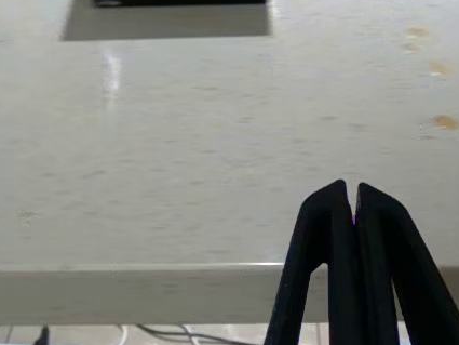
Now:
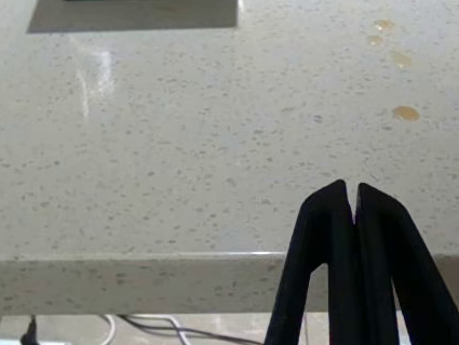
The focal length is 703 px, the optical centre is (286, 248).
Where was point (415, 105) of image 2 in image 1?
[454, 114]
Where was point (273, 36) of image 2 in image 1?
[307, 44]
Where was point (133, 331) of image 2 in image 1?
[145, 336]
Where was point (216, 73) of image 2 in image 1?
[253, 81]
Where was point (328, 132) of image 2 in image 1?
[369, 141]
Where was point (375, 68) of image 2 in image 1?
[411, 77]
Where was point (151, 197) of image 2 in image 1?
[197, 206]
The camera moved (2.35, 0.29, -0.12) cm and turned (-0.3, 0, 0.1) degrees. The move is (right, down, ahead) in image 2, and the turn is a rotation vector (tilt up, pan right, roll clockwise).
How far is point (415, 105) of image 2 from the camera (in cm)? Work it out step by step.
Same point in image 1: (454, 114)
Lens distortion: small
Without the rotation = (454, 114) rotated by (0.3, 0, -0.1) degrees = (454, 110)
Disparity in x = 454 − 415 = 39 px
Pixels from centre = 454 − 286 = 168 px
Depth = (focal length × move right − pixels from centre × move ahead) / disparity = (703 × 2.35 − 168 × (-0.12)) / 39 = (1652.05 − (-20.16)) / 39 = 1672.21 / 39 = 42.9 cm
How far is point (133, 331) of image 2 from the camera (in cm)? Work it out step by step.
Same point in image 1: (145, 336)
Lens distortion: small
Without the rotation = (145, 336) rotated by (0.3, 0, -0.1) degrees = (145, 333)
Disparity in x = 145 − 133 = 12 px
Pixels from centre = 145 − 286 = -141 px
Depth = (focal length × move right − pixels from centre × move ahead) / disparity = (703 × 2.35 − (-141) × (-0.12)) / 12 = (1652.05 − 16.92) / 12 = 1635.13 / 12 = 136.3 cm
